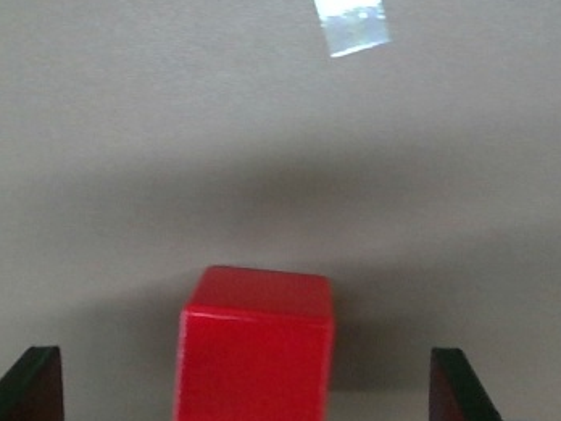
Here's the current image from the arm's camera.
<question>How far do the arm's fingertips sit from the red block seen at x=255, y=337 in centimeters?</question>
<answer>around 3.7cm</answer>
